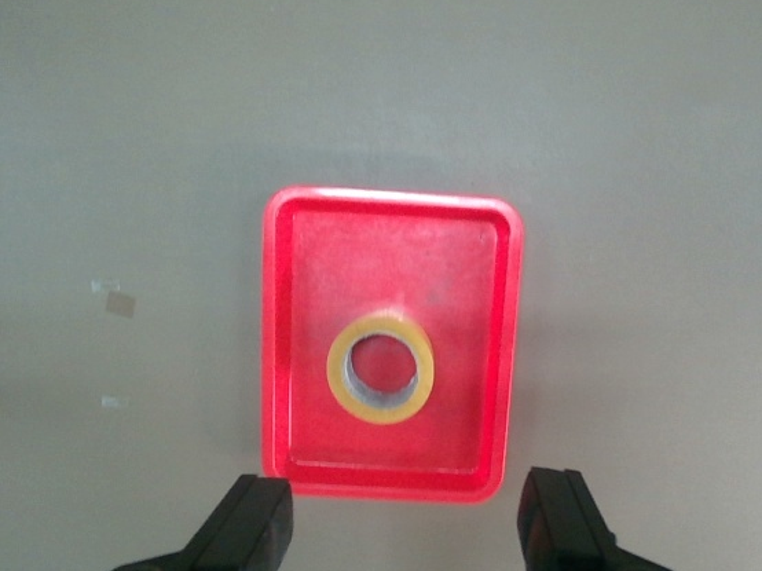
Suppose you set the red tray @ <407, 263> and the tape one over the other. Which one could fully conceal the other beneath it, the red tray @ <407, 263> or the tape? the red tray
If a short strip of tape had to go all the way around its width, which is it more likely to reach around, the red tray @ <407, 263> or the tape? the tape
